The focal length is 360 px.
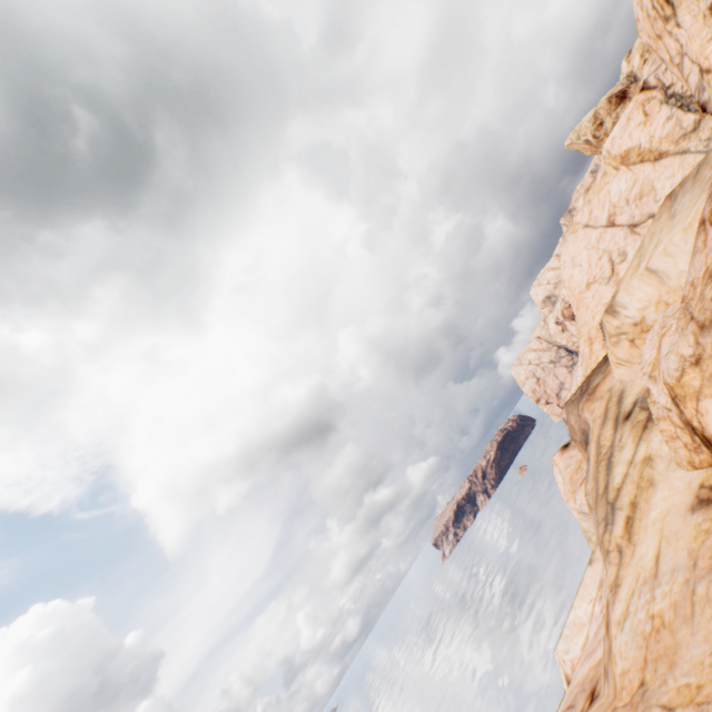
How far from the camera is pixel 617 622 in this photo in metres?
6.91

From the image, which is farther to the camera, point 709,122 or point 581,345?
point 581,345

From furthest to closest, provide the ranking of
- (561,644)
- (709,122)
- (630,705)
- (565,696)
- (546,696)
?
(546,696), (561,644), (709,122), (565,696), (630,705)

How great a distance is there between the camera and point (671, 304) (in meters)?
8.05

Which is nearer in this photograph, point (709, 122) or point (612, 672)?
point (612, 672)

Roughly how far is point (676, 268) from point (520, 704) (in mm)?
73308

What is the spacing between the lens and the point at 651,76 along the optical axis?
15.6 metres

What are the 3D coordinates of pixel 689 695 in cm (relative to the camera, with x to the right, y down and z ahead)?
(389, 397, 416)

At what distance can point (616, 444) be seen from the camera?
10289 millimetres

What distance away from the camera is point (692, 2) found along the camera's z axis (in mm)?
9391

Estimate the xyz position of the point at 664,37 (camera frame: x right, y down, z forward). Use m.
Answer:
(9.25, -9.55, 10.66)

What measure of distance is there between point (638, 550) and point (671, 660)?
3.30 meters

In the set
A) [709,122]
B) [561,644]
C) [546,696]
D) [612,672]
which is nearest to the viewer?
[612,672]

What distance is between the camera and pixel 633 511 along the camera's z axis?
8516mm

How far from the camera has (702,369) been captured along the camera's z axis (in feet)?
20.3

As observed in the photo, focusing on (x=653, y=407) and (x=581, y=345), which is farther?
(x=581, y=345)

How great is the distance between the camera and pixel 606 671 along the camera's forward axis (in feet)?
23.4

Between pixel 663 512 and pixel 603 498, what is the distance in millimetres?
2540

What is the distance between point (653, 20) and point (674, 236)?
8.93 metres

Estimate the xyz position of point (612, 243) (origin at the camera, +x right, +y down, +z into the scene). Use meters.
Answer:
(14.38, -6.33, 19.97)

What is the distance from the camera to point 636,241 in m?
18.4

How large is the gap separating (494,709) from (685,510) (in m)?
79.1

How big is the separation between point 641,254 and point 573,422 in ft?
26.6
